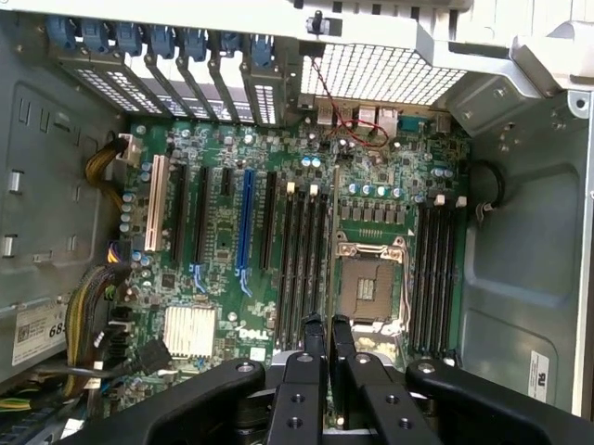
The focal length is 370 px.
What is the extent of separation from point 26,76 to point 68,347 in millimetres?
178

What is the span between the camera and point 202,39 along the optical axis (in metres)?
0.216

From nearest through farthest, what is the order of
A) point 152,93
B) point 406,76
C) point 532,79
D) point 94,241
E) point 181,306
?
point 532,79 → point 406,76 → point 152,93 → point 94,241 → point 181,306

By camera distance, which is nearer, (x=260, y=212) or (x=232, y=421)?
(x=232, y=421)

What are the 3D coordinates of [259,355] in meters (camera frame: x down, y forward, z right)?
(0.118, 0.335, -0.034)

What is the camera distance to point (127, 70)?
241 millimetres

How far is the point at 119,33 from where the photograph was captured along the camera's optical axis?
21.5cm

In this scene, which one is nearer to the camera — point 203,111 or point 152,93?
point 152,93

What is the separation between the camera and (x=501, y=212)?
295mm

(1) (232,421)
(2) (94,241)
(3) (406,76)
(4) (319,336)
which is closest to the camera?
(1) (232,421)

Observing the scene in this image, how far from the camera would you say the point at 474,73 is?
233mm

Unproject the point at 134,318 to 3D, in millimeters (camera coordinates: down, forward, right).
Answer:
(84, 333, -148)

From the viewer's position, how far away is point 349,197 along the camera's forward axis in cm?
34.2

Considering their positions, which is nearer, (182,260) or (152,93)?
(152,93)

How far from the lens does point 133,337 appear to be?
0.332 meters

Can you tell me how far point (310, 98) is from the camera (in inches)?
12.21

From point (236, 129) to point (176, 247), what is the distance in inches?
4.78

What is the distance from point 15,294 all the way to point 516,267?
1.112ft

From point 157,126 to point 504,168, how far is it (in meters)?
0.304

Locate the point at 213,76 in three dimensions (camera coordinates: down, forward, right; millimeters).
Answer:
(-99, 240, -54)

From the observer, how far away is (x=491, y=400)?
8.5 cm

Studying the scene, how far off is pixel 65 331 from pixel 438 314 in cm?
30.5

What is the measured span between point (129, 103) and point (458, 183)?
304 mm
